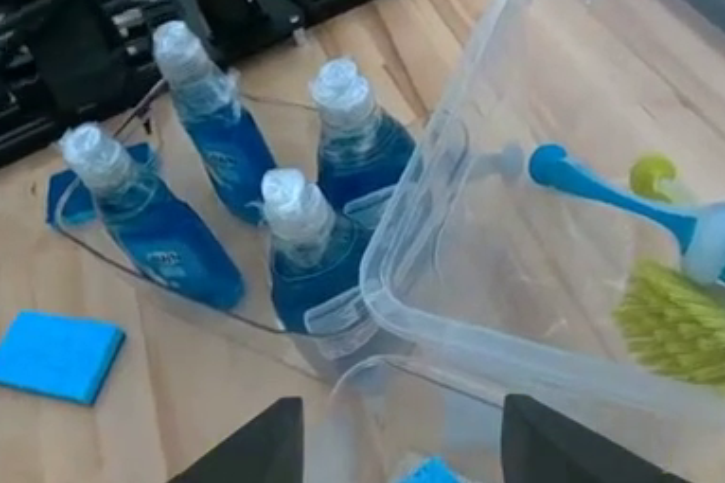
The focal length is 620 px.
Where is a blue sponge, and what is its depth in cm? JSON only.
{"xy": [53, 357], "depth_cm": 48.0}
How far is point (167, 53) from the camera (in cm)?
38.5
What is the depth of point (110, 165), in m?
0.357
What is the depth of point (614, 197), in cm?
33.1
